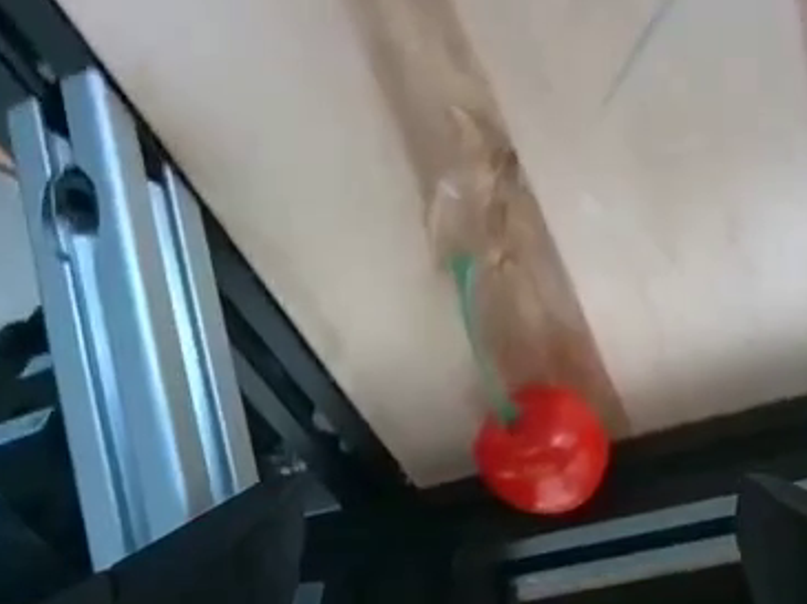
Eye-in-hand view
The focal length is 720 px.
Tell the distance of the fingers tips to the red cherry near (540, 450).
1.5 in

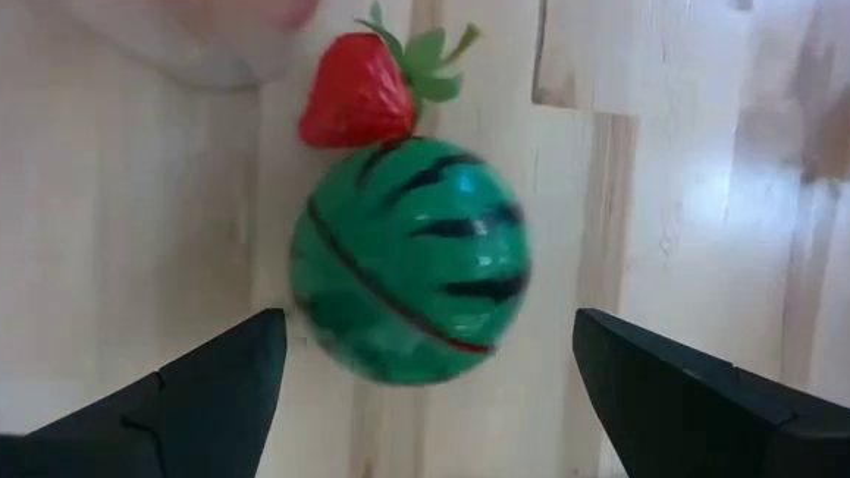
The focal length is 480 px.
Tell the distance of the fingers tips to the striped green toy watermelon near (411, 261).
0.7 in

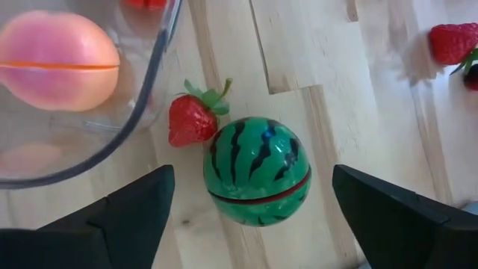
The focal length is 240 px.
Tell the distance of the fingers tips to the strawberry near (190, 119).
2.3 in

